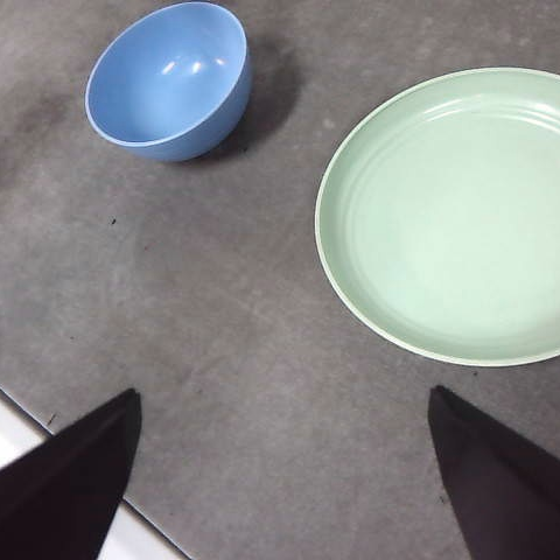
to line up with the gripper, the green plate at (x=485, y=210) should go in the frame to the left.
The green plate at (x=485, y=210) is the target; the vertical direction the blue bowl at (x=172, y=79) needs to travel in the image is down.
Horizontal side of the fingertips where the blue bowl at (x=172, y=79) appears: left
